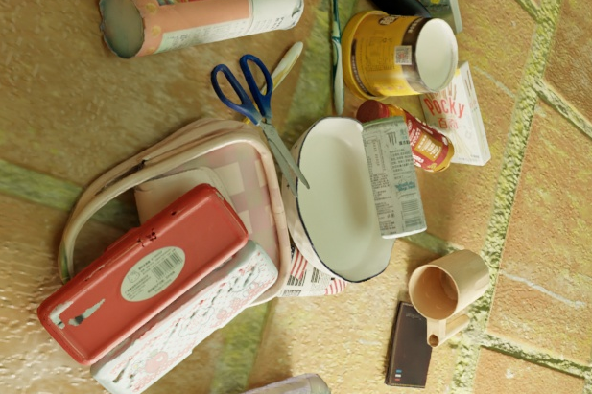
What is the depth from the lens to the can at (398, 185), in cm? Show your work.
Edge pixels: (382, 118), (404, 236)
True span across the view ≈ 14.9 cm
Apparent span = √((404 − 382)² + (236 − 118)²) = 120 px
Focal length ≈ 880 px
Depth = focal length × true span ÷ apparent span = 880 × 14.9 ÷ 120 = 109.3 cm
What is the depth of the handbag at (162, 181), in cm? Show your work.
Edge pixels: (58, 248), (291, 248)
True span across the view ≈ 23.6 cm
Apparent span = 291 − 58 = 233 px
Depth = focal length × true span ÷ apparent span = 880 × 23.6 ÷ 233 = 89.1 cm
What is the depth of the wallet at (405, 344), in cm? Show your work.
Edge pixels: (410, 303), (398, 386)
True span across the view ≈ 12.3 cm
Apparent span = √((410 − 398)² + (386 − 303)²) = 84 px
Depth = focal length × true span ÷ apparent span = 880 × 12.3 ÷ 84 = 128.9 cm
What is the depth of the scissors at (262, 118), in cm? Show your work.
Edge pixels: (216, 66), (309, 188)
True span across the view ≈ 17.2 cm
Apparent span = √((309 − 216)² + (188 − 66)²) = 153 px
Depth = focal length × true span ÷ apparent span = 880 × 17.2 ÷ 153 = 98.9 cm
